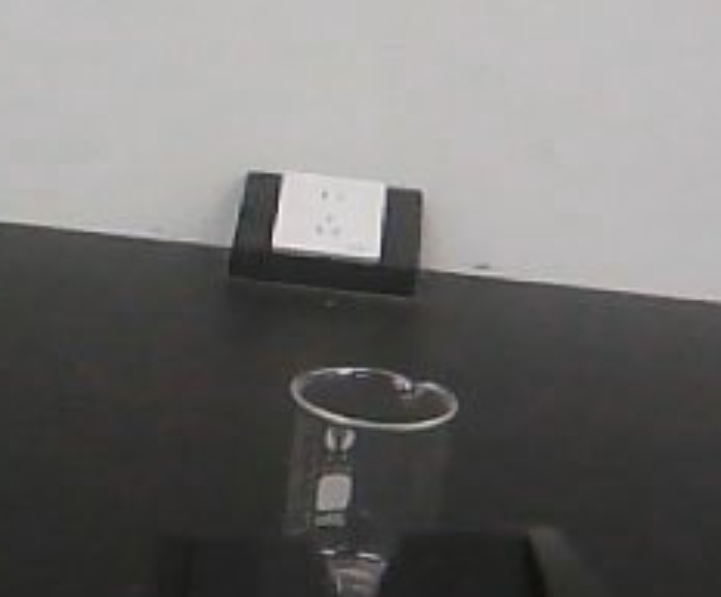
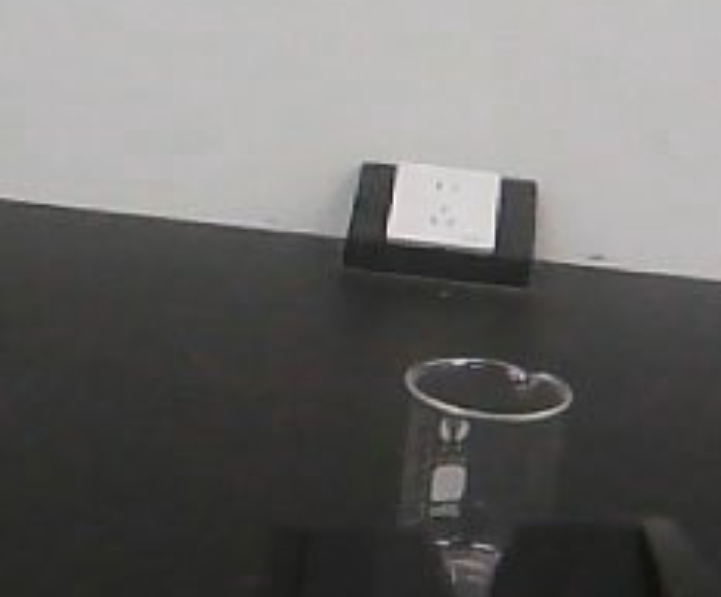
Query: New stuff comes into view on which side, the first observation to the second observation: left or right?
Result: Left.
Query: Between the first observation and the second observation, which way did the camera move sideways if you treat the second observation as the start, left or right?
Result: Right.
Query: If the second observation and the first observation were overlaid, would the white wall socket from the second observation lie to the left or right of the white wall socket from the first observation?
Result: Right.
